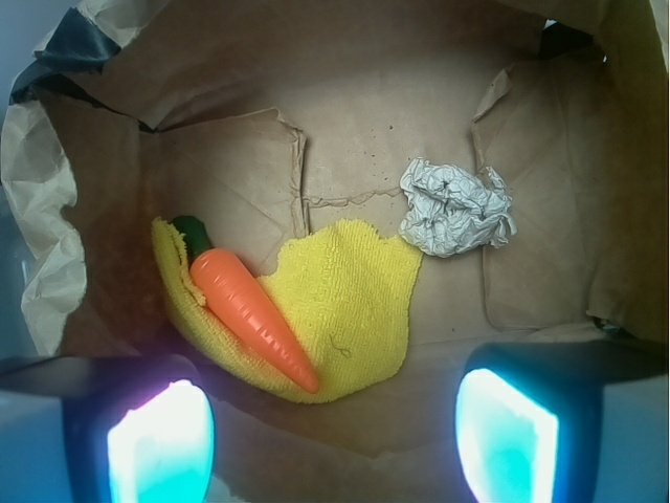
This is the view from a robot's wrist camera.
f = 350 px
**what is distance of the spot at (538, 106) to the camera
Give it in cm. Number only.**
19.3

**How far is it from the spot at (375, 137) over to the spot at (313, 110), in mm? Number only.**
40

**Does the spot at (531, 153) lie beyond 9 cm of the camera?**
Yes

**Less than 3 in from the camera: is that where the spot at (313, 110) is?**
No

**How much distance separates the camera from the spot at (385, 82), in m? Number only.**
0.199

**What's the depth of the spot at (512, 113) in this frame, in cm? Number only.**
19.5

